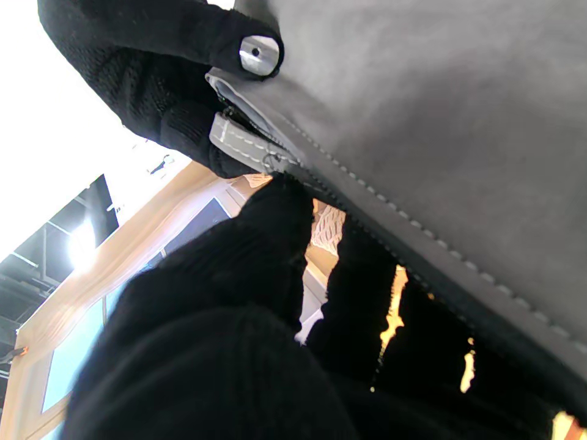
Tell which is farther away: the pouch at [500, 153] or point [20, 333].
I'd go with point [20, 333].

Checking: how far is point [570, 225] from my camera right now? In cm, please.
It's roughly 6.6 cm from the lens.

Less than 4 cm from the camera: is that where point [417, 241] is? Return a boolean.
false

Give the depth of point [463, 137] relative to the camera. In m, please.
It's 0.083 m away.

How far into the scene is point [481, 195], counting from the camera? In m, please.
Approximately 0.077 m.

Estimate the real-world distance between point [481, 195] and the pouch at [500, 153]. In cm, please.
Around 1.1 cm, point to point.

